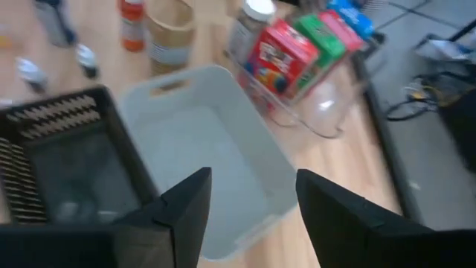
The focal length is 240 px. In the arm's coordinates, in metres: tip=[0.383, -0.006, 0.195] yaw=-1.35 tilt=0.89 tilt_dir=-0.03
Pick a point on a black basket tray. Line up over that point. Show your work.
Black basket tray: at (75, 178)
Where the gripper would land: (194, 231)
Gap right in the image ≈ -0.137 m
Gap up in the image ≈ 0.050 m
Image right, in the arm's axes = (cos(yaw), sin(yaw)) = (cos(-1.35), sin(-1.35)) = (0.219, -0.976)
Image up, in the arm's axes = (-sin(yaw), cos(yaw)) = (0.976, 0.219)
Move = gap right × image right + gap up × image up = -0.137 × (0.219, -0.976) + 0.050 × (0.976, 0.219) = (0.019, 0.145) m
Goal = tip + move = (0.383, -0.006) + (0.019, 0.145) = (0.402, 0.139) m
Length of the move = √(0.019² + 0.145²) = 0.146 m
Lined up already (within 0.02 m)? 0.146 ≥ 0.02, so no
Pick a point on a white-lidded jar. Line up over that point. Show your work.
White-lidded jar: at (258, 10)
Where the gripper would land: (194, 231)
Gap right in the image ≈ 0.051 m
Gap up in the image ≈ 0.277 m
Image right, in the arm's axes = (cos(yaw), sin(yaw)) = (cos(-1.35), sin(-1.35)) = (0.219, -0.976)
Image up, in the arm's axes = (-sin(yaw), cos(yaw)) = (0.976, 0.219)
Move = gap right × image right + gap up × image up = 0.051 × (0.219, -0.976) + 0.277 × (0.976, 0.219) = (0.282, 0.011) m
Goal = tip + move = (0.383, -0.006) + (0.282, 0.011) = (0.665, 0.005) m
Length of the move = √(0.282² + 0.011²) = 0.282 m
Lined up already (within 0.02 m)? 0.282 ≥ 0.02, so no
